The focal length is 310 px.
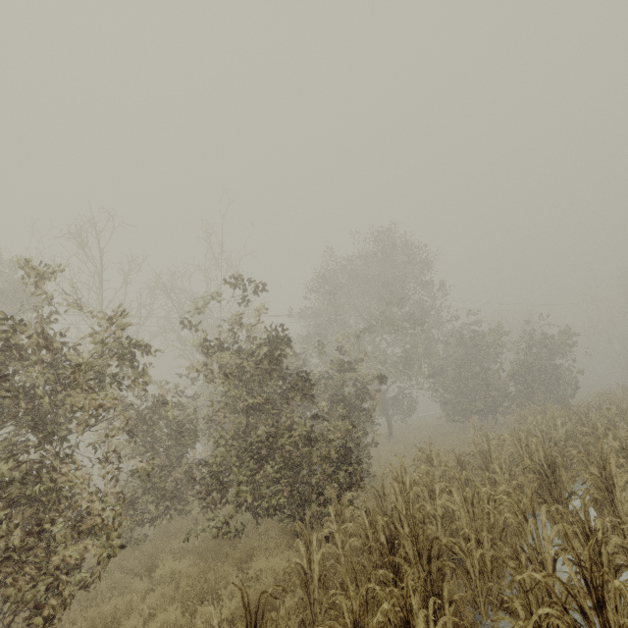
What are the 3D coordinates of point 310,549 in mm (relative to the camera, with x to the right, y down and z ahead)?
(-53, 3608, 4820)

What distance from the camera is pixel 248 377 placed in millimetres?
7105

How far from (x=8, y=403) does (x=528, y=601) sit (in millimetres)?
6469

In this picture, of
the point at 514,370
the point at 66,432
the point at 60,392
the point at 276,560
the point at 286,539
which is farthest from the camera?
the point at 514,370

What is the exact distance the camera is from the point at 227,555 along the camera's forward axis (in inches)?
296

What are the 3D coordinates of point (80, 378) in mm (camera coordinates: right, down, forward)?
(-3134, 864, 4223)

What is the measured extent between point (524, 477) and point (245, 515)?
7777mm

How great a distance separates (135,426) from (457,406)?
59.5 feet

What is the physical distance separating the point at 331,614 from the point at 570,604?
3254mm

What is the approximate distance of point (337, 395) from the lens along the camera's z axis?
37.1 feet

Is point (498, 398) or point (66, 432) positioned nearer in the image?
point (66, 432)

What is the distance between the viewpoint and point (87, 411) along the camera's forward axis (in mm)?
4582

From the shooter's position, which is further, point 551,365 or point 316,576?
point 551,365

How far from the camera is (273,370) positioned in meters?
6.82

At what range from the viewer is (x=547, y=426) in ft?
34.8

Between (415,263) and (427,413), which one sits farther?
(427,413)

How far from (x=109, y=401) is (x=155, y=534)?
6.76m

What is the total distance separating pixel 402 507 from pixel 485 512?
1.58m

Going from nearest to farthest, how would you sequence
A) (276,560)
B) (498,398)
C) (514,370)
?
(276,560), (514,370), (498,398)

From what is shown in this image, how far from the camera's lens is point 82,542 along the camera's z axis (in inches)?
177

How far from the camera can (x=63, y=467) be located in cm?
482

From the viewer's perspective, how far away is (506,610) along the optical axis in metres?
4.64
